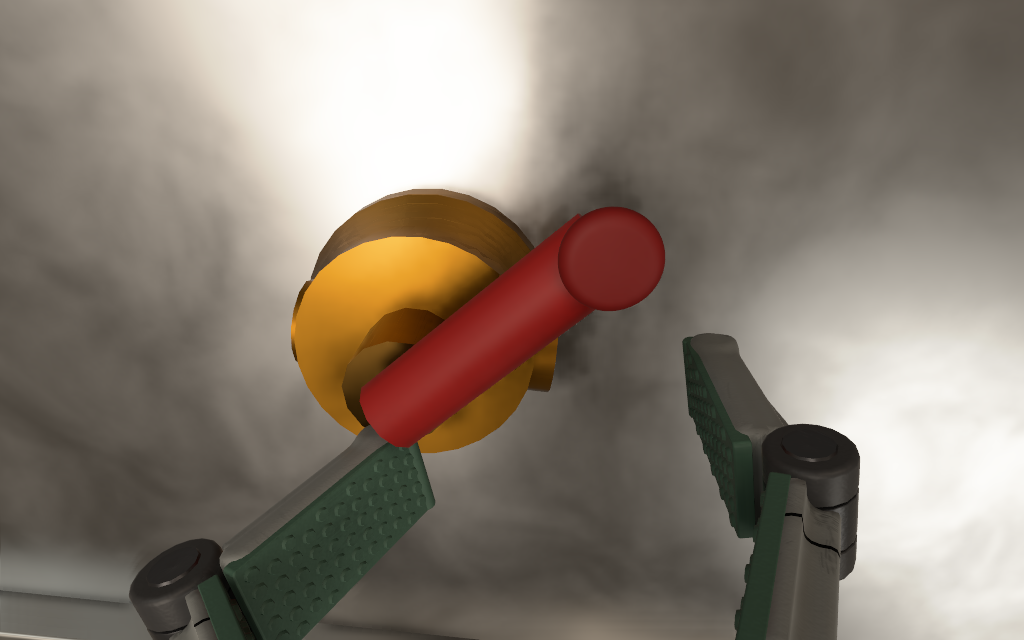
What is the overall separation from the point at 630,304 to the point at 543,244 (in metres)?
0.021

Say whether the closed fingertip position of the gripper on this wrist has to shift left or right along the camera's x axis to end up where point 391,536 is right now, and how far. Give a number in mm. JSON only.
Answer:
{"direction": "left", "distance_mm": 31}

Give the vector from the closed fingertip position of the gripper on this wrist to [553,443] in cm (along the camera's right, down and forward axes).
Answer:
(1.3, 2.0, 6.1)

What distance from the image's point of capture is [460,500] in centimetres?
22.9

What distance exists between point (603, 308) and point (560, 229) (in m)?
0.018

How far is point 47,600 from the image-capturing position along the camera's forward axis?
9.94 inches

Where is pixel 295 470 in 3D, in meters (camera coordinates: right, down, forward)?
(-0.085, 0.059, 0.225)

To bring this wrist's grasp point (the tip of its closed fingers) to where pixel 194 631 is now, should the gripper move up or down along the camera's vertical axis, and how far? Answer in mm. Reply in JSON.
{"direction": "down", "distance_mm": 27}

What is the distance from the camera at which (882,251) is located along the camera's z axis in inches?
7.32

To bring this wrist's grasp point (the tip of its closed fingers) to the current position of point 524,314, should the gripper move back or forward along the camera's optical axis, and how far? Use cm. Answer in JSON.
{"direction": "back", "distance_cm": 4.3}

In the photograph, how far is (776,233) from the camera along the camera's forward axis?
0.605ft

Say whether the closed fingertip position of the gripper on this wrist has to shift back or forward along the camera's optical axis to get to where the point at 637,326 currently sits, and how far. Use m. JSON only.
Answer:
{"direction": "forward", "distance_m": 0.042}

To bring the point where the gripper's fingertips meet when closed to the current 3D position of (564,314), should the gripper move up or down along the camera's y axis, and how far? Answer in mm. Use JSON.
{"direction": "up", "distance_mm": 28}

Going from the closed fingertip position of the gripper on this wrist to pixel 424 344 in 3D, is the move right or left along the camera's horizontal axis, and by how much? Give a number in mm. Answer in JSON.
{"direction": "left", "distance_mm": 21}

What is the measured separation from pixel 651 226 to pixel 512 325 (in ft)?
0.107

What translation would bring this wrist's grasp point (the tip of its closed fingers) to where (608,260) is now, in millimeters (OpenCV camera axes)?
(15, -38, -52)

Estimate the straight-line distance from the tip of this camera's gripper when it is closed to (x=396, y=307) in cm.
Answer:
4.6

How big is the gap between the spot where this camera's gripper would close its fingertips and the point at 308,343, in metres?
0.064

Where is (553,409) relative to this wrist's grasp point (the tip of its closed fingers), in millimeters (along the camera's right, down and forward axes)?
(13, 7, 56)

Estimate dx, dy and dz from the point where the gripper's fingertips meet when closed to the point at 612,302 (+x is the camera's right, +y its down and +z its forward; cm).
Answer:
(1.6, -3.0, -4.8)
